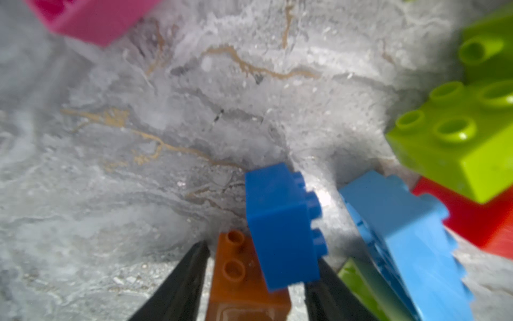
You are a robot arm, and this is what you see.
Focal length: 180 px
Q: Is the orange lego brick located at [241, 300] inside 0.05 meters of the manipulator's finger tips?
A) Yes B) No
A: A
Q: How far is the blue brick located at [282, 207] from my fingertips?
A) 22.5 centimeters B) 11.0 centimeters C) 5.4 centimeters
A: C
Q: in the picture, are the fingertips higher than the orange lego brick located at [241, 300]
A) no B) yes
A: B
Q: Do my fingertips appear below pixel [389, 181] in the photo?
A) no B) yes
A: B
